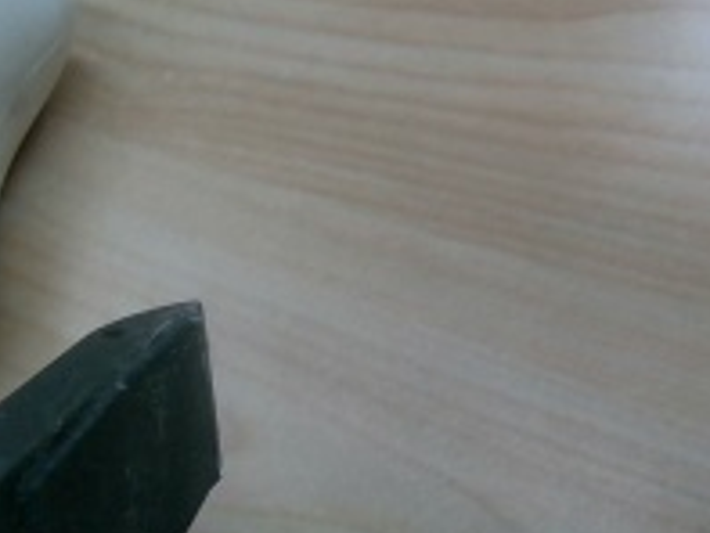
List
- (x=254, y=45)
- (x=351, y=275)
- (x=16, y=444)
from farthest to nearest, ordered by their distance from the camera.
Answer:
(x=254, y=45) > (x=351, y=275) > (x=16, y=444)

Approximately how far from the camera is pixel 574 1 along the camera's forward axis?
0.17 m

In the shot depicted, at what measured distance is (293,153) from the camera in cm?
15.7

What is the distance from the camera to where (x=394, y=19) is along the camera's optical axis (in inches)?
6.88

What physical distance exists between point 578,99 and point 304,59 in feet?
0.19

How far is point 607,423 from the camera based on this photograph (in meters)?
0.12

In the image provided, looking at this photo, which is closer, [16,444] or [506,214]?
[16,444]

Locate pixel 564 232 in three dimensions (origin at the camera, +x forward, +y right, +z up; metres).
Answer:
(0.139, 0.038, 0.006)

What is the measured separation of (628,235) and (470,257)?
0.03 meters

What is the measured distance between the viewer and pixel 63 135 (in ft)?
0.54

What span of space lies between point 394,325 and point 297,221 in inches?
1.13

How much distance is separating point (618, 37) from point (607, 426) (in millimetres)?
90

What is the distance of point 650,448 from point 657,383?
11mm

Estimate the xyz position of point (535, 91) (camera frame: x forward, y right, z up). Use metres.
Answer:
(0.159, 0.037, 0.036)

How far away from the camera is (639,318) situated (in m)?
0.13

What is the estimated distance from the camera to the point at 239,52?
0.570 feet

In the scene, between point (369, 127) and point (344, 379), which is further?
point (369, 127)

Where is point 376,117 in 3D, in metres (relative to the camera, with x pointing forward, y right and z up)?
(0.160, 0.005, 0.030)

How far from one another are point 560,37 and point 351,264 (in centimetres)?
7.1

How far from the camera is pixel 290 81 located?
0.549 feet

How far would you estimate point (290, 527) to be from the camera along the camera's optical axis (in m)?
0.12

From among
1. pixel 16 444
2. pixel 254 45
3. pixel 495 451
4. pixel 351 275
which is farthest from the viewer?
pixel 254 45

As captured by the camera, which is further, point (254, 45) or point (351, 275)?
point (254, 45)
